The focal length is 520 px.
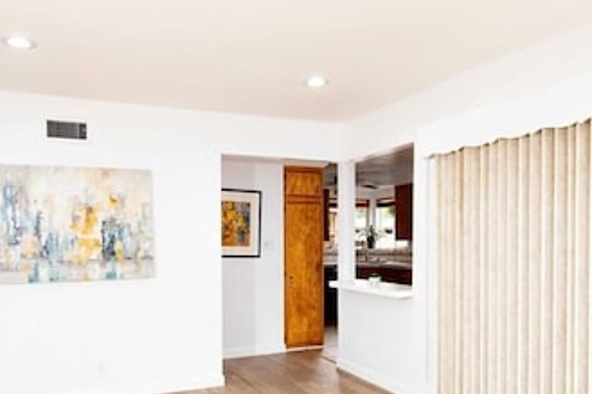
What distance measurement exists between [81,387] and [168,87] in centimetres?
246

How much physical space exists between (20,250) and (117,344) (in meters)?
1.05

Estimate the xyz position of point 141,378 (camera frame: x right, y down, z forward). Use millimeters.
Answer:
(-1310, 1544, 4233)

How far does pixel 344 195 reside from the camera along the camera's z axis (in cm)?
519

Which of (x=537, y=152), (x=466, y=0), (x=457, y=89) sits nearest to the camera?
(x=466, y=0)

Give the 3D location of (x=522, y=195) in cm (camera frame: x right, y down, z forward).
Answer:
(137, 0, 316)

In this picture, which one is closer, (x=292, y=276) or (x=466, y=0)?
(x=466, y=0)

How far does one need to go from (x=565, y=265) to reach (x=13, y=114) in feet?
13.0

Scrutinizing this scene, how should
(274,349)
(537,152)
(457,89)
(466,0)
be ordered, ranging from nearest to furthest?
(466,0) < (537,152) < (457,89) < (274,349)

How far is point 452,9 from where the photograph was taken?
268 centimetres

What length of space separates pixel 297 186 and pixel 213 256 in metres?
1.97

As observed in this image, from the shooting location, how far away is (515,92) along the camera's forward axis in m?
3.25

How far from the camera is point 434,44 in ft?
10.3

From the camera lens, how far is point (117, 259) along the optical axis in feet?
13.8

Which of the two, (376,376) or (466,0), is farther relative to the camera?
(376,376)

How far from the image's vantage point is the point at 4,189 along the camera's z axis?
3902 mm

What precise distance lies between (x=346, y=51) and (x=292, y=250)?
11.0ft

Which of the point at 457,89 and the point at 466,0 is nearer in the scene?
the point at 466,0

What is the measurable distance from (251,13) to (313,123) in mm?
2474

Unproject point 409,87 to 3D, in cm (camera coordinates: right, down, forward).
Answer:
(85, -80, 399)

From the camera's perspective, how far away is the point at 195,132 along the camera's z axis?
15.0 ft

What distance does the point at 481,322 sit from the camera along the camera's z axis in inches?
135

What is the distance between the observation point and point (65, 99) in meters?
4.17
